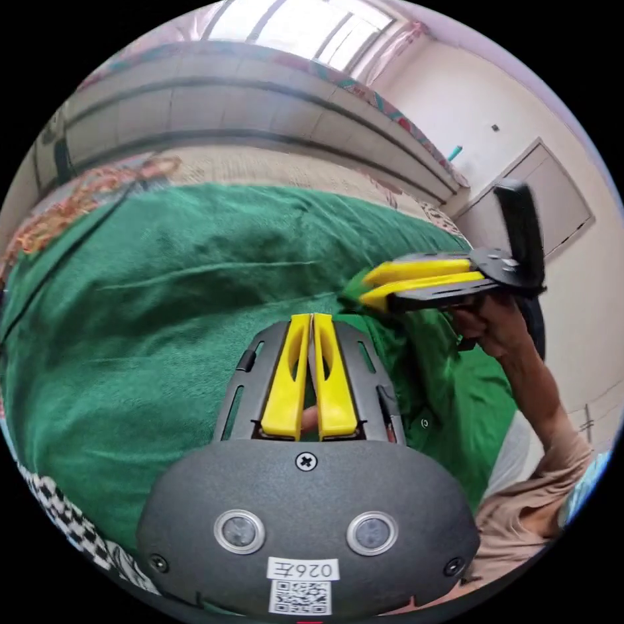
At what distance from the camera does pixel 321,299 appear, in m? 0.259 m.
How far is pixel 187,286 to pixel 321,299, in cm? 17.0 cm.
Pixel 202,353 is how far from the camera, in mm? 168 mm.
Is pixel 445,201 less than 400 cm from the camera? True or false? True.
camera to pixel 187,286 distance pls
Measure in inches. 6.9 in.
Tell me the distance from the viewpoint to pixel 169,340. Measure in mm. 160 mm.
